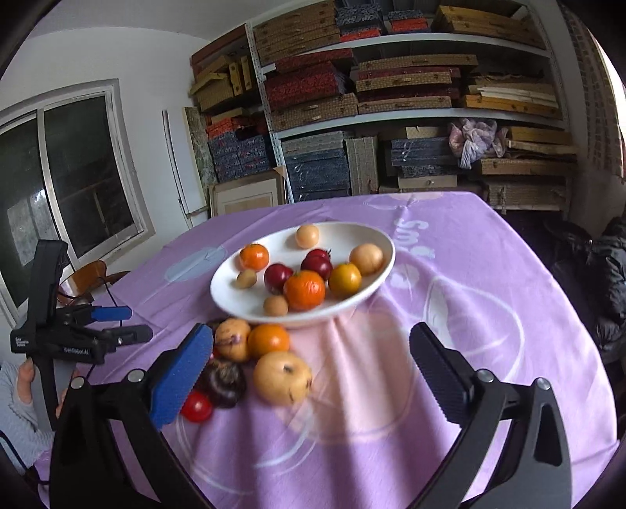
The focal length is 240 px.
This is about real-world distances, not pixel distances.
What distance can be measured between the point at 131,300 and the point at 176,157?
1.417 m

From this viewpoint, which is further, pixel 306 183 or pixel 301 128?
pixel 306 183

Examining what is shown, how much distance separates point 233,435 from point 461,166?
1327mm

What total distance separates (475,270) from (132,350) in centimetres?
50.2

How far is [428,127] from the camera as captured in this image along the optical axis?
1114mm

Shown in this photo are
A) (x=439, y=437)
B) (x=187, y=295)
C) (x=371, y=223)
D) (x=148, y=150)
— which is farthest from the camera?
(x=148, y=150)

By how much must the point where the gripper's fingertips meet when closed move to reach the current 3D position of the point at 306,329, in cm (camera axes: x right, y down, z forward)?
(-0.5, 4.2, 12.6)

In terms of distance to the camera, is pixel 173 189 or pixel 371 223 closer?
pixel 371 223

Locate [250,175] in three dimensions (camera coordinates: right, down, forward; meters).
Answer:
(-0.394, -0.541, 1.496)

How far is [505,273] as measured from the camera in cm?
25.0

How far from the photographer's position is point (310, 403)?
0.568 ft

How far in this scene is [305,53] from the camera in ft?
3.123

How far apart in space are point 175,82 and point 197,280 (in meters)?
1.812

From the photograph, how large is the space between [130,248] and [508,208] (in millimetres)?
2195

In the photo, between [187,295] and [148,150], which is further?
[148,150]

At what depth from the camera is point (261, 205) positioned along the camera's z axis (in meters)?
1.525

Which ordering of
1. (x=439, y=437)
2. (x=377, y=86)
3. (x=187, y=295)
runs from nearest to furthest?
(x=439, y=437)
(x=187, y=295)
(x=377, y=86)

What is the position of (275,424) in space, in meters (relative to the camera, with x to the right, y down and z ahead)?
(-0.028, 0.134, 0.158)

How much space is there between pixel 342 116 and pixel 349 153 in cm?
22.9

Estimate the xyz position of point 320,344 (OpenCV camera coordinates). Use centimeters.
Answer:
(1.1, 8.7, 23.2)

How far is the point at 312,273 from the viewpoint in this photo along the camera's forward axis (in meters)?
0.273

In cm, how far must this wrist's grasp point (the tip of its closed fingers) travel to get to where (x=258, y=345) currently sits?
10.4

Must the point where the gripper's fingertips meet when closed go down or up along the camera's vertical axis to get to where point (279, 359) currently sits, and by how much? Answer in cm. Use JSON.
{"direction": "down", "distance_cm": 4.5}

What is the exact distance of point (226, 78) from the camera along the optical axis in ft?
4.303

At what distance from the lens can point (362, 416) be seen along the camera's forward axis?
150 mm

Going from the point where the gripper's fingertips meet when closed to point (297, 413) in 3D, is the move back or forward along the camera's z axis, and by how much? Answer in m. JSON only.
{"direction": "forward", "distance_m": 0.037}

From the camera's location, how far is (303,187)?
59.27 inches
